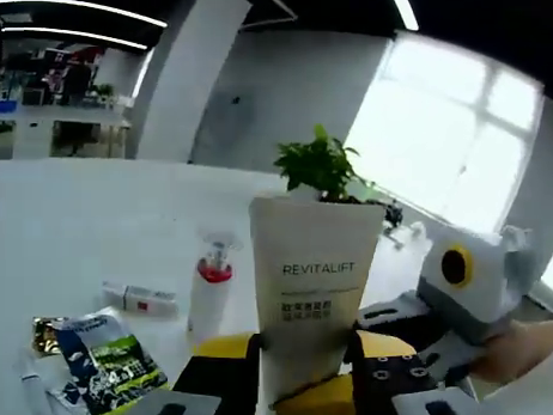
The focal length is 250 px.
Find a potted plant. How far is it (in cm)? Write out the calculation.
Pixel: (316, 164)
Endpoints: (274, 163), (350, 163)
Apparent span = 350 - 274 = 76 px
Physical span: about 32.3 cm
Distance = focal length * physical span / apparent span = 250 * 32.3 / 76 = 106.2 cm
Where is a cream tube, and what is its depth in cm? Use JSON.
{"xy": [314, 248], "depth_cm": 10.0}
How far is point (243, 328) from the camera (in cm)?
38.1
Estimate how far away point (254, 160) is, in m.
2.992
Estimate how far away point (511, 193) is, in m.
1.586
